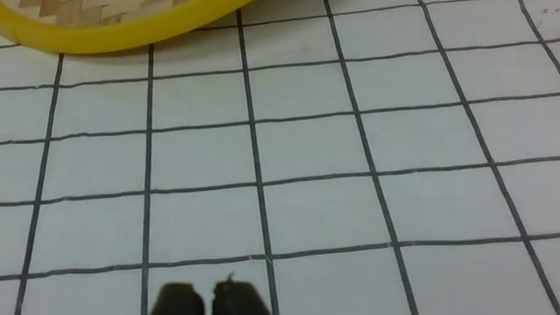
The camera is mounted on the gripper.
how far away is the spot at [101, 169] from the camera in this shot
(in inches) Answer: 13.2 in.
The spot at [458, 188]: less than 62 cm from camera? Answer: Yes.
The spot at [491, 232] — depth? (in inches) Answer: 12.0 in.
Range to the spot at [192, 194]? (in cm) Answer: 32.3 cm.
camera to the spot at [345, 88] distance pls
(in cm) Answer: 37.0 cm.
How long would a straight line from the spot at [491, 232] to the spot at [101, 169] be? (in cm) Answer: 16.1 cm.
